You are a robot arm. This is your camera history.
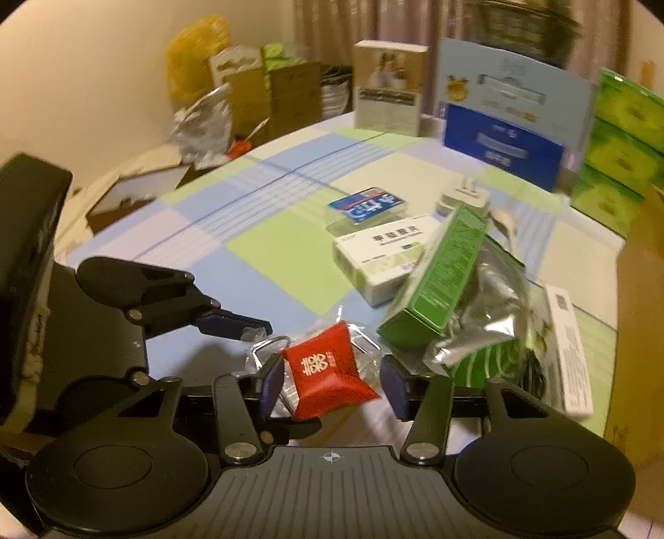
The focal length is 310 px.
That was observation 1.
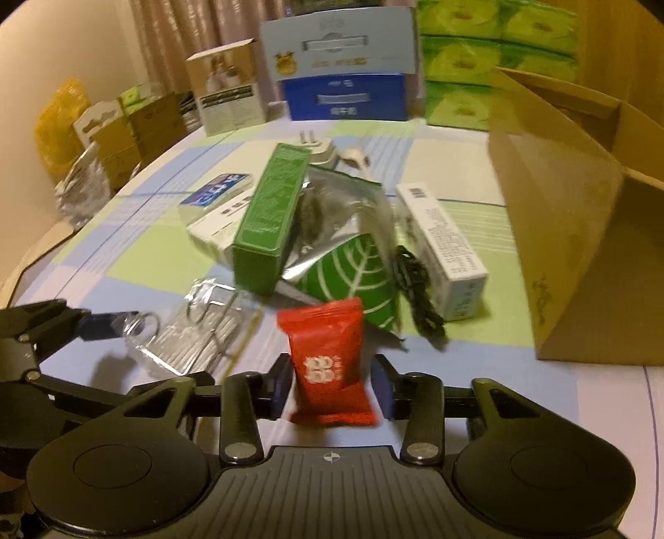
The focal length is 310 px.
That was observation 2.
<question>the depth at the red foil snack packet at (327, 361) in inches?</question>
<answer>5.3 in.</answer>
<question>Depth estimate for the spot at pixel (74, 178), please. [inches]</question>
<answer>31.8 in.</answer>
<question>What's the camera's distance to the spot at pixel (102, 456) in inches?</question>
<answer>1.7 in.</answer>
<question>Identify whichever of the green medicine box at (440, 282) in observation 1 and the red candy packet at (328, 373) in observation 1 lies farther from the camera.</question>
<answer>The green medicine box.</answer>
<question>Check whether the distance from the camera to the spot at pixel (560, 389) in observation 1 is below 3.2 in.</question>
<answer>No.</answer>
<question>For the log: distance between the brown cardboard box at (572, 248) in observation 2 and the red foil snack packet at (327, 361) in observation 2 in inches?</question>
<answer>5.4 in.</answer>
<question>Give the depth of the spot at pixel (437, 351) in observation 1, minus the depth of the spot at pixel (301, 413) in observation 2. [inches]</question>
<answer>1.2 in.</answer>
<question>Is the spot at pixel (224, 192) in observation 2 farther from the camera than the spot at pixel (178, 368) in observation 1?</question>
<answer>Yes.</answer>
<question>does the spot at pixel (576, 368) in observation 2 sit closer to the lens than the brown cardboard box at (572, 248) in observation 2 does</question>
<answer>No.</answer>
